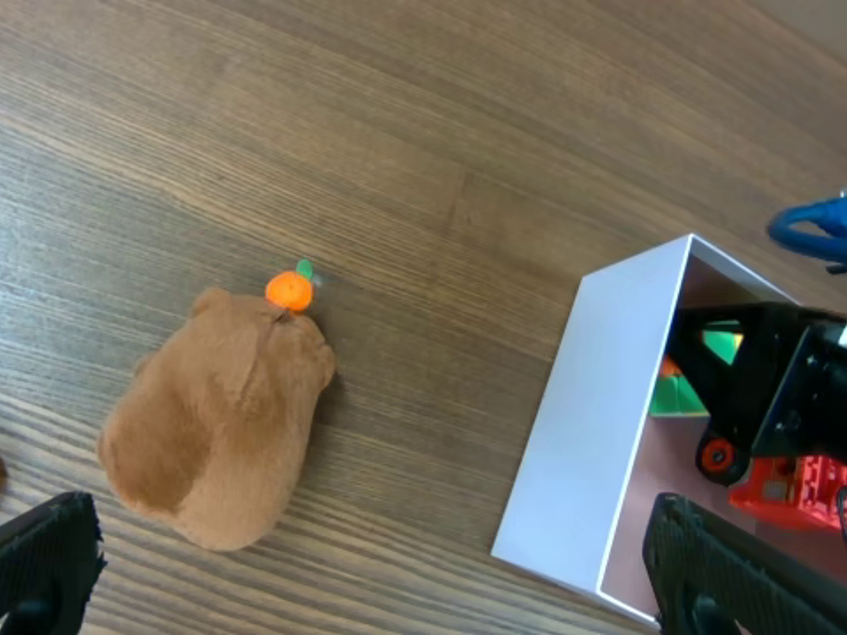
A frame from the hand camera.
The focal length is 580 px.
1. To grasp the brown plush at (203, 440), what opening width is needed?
Around 7.6 centimeters, I'd say.
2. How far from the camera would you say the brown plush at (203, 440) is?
Looks like 21.8 centimeters.
